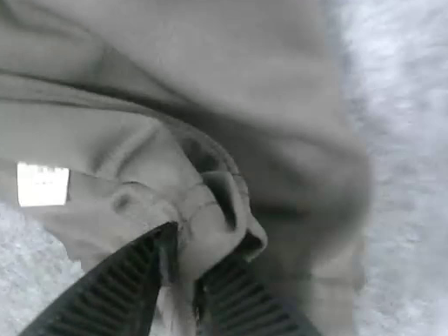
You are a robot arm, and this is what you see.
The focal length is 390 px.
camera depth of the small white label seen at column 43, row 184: 154 millimeters
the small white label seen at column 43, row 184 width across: 20 millimeters
